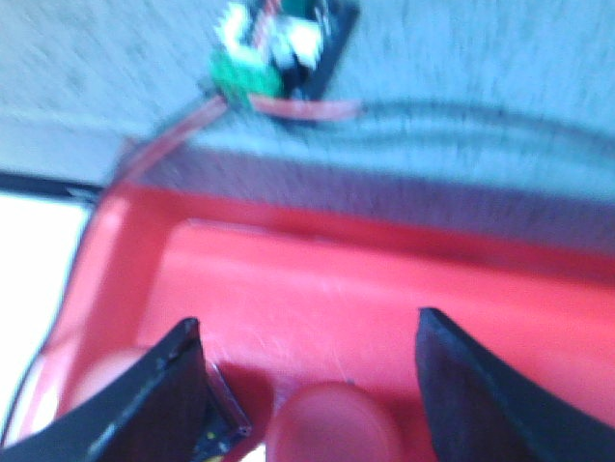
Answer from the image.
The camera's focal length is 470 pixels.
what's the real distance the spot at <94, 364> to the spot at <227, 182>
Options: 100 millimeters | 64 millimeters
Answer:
100 millimeters
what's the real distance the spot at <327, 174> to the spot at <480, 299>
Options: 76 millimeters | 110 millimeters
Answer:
110 millimeters
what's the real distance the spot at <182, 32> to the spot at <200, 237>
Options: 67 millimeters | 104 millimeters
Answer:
104 millimeters
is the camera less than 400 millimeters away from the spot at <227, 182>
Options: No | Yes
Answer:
Yes
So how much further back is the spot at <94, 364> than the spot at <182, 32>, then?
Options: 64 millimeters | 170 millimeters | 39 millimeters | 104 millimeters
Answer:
39 millimeters
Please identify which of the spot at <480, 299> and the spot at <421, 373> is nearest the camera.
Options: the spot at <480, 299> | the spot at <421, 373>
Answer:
the spot at <421, 373>
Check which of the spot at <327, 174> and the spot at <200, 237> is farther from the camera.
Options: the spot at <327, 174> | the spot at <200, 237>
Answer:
the spot at <200, 237>
